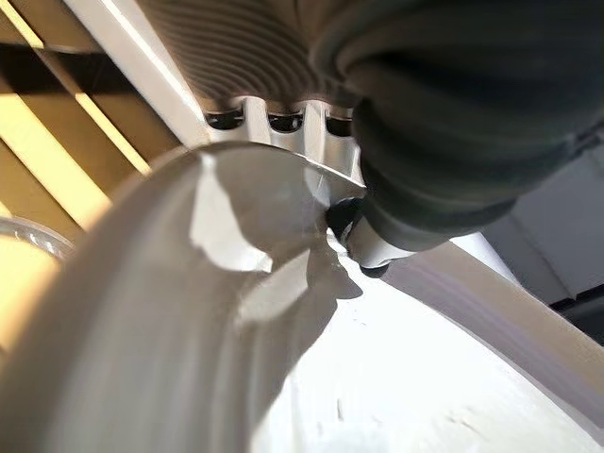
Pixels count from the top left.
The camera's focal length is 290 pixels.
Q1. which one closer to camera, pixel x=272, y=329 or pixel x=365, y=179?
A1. pixel x=365, y=179

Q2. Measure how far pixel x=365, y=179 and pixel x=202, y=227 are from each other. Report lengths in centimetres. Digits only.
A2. 6

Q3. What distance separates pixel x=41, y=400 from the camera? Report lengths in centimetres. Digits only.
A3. 6

